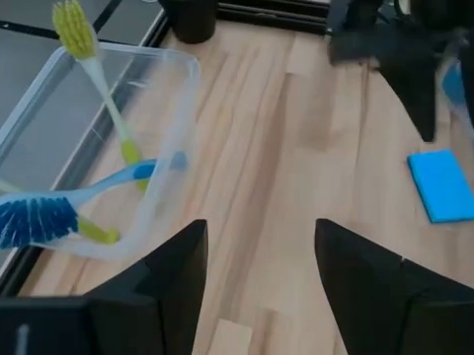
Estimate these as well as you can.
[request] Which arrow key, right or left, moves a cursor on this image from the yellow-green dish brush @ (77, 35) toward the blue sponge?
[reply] right
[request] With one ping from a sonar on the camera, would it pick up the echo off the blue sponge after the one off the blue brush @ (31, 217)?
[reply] yes
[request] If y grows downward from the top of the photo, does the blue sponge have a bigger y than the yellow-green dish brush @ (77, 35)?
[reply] yes
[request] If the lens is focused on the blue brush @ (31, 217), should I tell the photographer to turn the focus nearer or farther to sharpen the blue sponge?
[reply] farther
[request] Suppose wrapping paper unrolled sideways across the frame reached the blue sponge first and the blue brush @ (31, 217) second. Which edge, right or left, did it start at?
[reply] right
